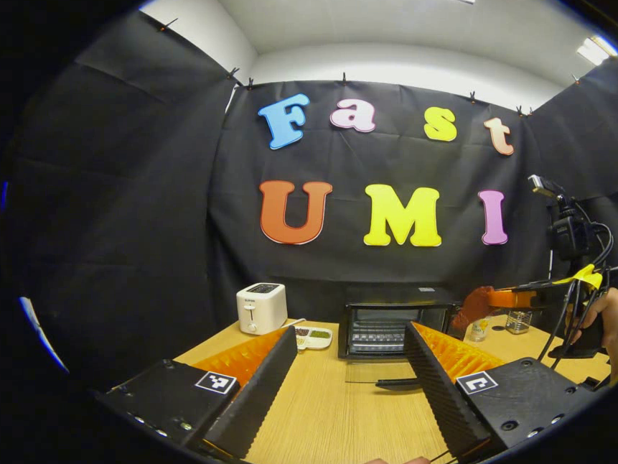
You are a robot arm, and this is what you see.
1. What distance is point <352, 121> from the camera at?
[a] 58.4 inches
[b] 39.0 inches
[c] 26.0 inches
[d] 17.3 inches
b
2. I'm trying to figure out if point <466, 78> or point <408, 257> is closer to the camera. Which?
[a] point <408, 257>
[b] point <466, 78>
a
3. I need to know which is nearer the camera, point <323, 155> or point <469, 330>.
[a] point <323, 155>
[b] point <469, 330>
b
